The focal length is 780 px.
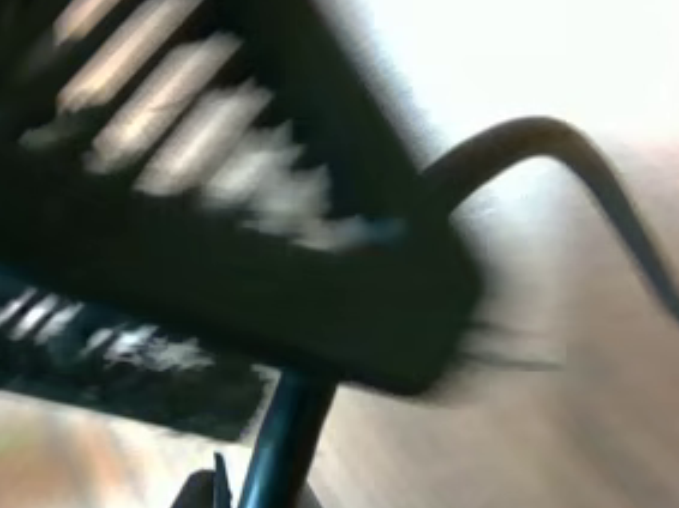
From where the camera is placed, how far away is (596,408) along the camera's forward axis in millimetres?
251

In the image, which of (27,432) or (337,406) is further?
(27,432)

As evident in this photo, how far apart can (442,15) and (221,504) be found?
0.823 ft

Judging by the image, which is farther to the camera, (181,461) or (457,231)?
(181,461)

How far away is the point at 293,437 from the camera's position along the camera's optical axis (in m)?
0.077

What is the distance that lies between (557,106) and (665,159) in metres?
0.039

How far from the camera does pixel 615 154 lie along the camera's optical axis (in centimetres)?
26.0

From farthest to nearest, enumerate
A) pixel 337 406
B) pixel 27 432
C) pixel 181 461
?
pixel 27 432 → pixel 181 461 → pixel 337 406

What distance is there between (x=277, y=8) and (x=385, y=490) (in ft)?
0.782

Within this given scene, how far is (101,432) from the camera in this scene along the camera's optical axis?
0.351 metres

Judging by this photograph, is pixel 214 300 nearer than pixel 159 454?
Yes

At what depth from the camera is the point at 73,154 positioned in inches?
2.25

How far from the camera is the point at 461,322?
7.0cm

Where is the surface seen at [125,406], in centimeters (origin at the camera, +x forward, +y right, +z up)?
(15.0, -4.2, -3.0)

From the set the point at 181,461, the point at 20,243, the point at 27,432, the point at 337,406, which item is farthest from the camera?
the point at 27,432

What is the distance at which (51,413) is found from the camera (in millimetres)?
369

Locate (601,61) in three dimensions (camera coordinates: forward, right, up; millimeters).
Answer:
(266, 86, 64)

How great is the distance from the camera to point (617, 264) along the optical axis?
0.254 m

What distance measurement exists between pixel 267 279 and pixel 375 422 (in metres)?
0.231

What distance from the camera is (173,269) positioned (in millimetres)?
60

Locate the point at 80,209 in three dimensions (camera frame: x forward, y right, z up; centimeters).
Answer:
(5.6, -1.9, 0.3)

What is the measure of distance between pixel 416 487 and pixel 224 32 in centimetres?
23.3
